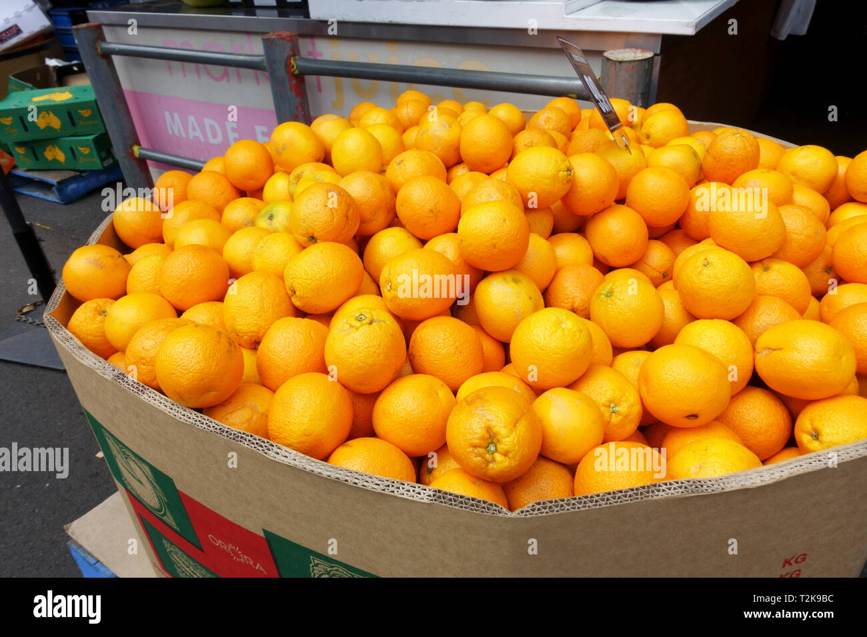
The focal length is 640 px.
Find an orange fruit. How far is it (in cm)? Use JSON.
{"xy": [805, 360], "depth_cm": 58.7}
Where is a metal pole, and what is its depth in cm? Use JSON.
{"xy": [447, 78], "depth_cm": 114.6}
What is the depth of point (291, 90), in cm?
139.7
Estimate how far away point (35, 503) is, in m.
1.13
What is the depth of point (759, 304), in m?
0.68
